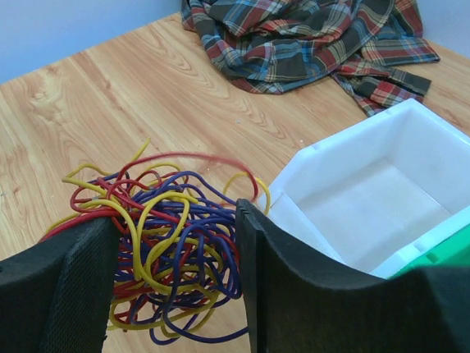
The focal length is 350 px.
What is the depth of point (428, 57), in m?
0.501
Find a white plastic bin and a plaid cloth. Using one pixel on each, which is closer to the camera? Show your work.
White plastic bin: at (386, 186), depth: about 37.4 cm
Plaid cloth: at (285, 36), depth: about 51.6 cm
Compare the depths: 37.4 < 51.6
Closer: white plastic bin
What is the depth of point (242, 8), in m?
0.532
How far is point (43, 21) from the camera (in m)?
0.557
